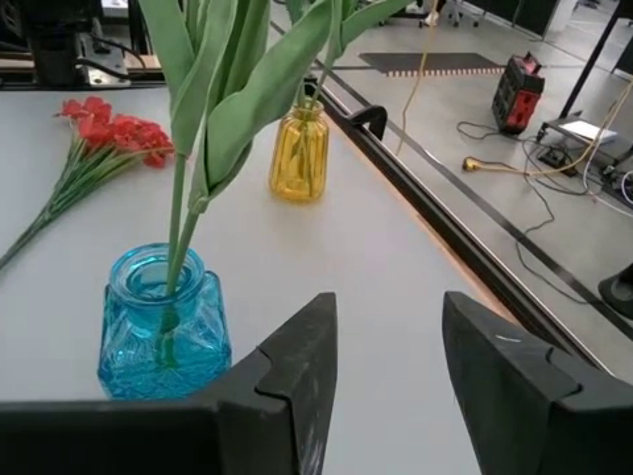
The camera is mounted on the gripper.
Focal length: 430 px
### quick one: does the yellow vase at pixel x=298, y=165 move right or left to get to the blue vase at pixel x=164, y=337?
left

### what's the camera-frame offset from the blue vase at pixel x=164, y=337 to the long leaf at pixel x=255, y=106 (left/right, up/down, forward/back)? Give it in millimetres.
72 millimeters to the right / 88 millimeters up / 107 millimeters back

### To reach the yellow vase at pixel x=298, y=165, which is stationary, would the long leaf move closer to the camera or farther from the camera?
farther

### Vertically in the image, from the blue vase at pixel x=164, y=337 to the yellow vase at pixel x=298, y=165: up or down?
up

